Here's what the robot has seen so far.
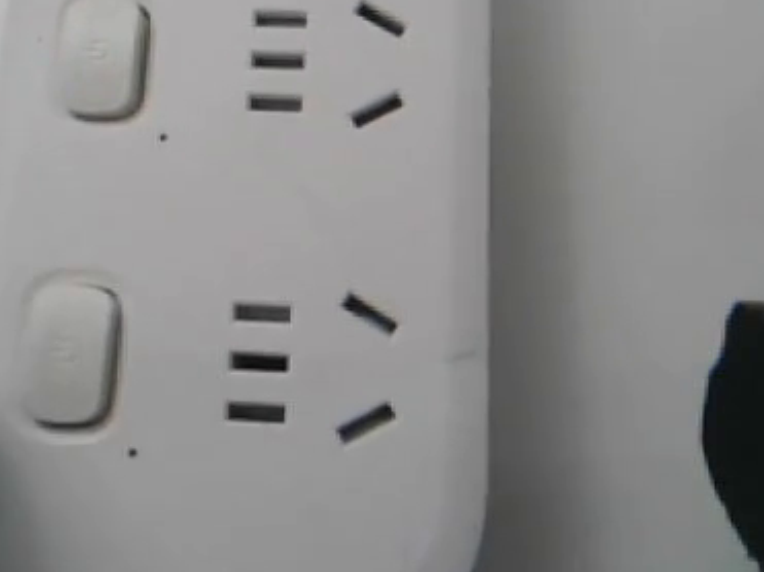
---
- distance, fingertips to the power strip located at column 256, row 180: 0.029 m
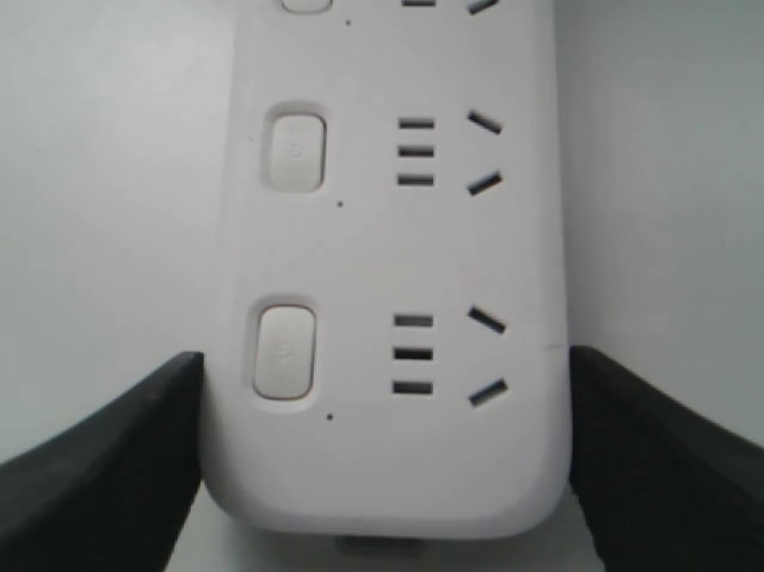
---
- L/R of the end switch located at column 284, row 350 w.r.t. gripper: left
